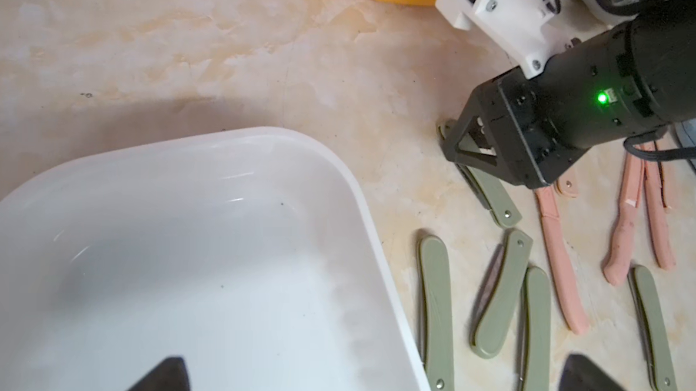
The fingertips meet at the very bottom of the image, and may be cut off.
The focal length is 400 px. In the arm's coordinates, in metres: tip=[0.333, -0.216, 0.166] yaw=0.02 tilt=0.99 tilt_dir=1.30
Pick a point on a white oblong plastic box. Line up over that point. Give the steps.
White oblong plastic box: pixel (199, 248)
Going straight down, the gripper lands at: (260, 368)
Offset right in the picture ~ -0.042 m
Offset up in the picture ~ 0.059 m
Picture right, in the arm's axes = (cos(yaw), sin(yaw)) = (cos(0.02), sin(0.02)) = (1.000, 0.020)
Picture up, in the arm's axes = (-sin(yaw), cos(yaw)) = (-0.020, 1.000)
Move = offset right * picture right + offset up * picture up = -0.042 * (1.000, 0.020) + 0.059 * (-0.020, 1.000) = (-0.043, 0.058) m
Target = tip + move = (0.333, -0.216) + (-0.043, 0.058) = (0.290, -0.158) m
Distance to move = sqrt((-0.043)**2 + 0.058**2) = 0.072 m
Already lined up (within 0.02 m)? 0.072 >= 0.02, so no
